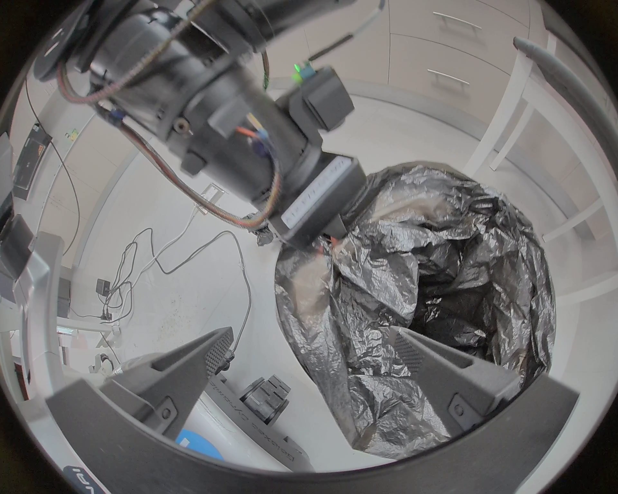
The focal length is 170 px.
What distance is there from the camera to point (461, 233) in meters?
0.127

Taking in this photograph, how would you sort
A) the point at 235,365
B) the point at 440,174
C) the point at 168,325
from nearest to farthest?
the point at 440,174 < the point at 235,365 < the point at 168,325

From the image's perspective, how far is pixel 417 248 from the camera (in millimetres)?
133

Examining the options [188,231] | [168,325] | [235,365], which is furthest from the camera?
[188,231]

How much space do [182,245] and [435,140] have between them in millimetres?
1026

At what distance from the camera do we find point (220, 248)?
483mm

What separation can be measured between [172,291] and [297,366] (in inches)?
19.43

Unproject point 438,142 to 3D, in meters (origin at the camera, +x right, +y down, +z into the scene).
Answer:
(0.480, -0.391, 0.458)

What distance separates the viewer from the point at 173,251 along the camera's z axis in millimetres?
530

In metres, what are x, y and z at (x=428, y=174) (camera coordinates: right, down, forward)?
(0.116, -0.071, 0.133)

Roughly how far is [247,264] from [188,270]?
0.240 meters

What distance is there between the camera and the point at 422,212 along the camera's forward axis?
0.136 metres

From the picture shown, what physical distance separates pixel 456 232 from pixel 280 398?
0.368 m

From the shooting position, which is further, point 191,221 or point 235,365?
point 191,221

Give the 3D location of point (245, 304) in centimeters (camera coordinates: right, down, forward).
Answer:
(-16.8, 14.9, 40.5)

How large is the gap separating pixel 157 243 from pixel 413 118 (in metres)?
1.230

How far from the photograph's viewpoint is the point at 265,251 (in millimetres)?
446

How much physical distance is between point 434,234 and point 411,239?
26mm

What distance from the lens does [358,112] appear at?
23.27 inches

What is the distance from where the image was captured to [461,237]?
12.7 cm

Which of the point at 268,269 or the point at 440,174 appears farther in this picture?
the point at 268,269

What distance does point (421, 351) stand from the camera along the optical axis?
0.060m

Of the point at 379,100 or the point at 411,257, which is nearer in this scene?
the point at 411,257
